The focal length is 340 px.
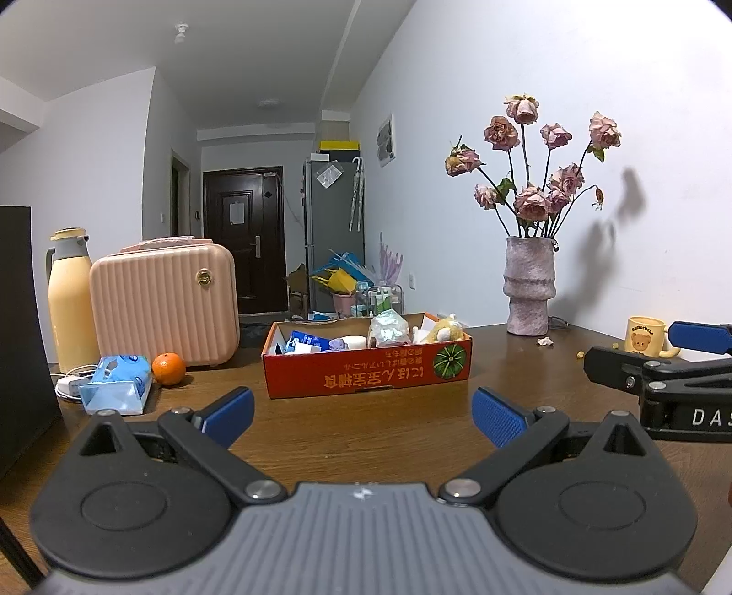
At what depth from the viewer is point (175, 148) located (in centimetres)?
306.8

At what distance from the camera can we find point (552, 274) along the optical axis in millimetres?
745

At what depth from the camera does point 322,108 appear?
3542 millimetres

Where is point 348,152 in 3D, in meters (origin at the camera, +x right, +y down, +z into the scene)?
(-0.158, -1.536, 3.184)

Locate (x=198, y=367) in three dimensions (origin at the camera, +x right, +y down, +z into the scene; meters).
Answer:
(-0.332, 0.124, 0.625)

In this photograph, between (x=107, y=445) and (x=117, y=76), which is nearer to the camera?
(x=107, y=445)

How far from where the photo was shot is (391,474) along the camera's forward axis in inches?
12.47

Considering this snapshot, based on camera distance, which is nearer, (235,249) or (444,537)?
(444,537)

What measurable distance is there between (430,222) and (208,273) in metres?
1.479

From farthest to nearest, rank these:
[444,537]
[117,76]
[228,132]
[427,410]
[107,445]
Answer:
[228,132]
[117,76]
[427,410]
[107,445]
[444,537]

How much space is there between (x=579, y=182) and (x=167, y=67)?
3301 mm

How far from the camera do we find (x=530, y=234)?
2.468ft

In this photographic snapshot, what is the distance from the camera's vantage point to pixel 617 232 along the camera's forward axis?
67.9cm

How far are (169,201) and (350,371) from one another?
11.307 feet

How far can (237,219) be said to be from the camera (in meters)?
4.581

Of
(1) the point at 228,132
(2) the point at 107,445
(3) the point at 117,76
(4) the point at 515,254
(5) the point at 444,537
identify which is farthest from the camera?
(1) the point at 228,132

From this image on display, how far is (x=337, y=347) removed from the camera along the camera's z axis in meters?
0.615

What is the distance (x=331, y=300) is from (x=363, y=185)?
1159mm

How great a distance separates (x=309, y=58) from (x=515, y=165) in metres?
2.500

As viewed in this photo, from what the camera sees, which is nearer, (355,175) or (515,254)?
(515,254)

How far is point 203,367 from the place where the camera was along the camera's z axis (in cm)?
62.5

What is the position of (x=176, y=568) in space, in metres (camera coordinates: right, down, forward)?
(-0.028, 0.040, 0.034)

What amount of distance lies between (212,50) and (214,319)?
2817 millimetres
